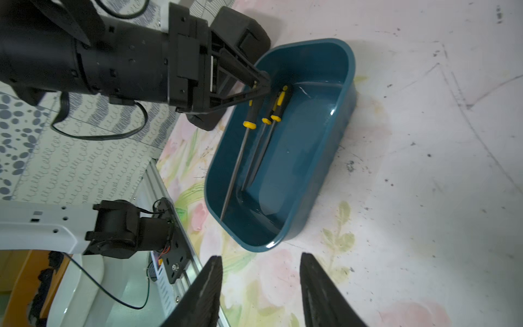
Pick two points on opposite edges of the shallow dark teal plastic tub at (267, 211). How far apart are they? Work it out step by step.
Real size ≈ 24.2 cm
Edges: (237, 241), (325, 39)
Apparent size = √((325 − 237)² + (241 − 39)²) = 220 px
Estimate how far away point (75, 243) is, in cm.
28.8
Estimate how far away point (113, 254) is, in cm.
32.6
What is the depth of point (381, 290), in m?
0.174
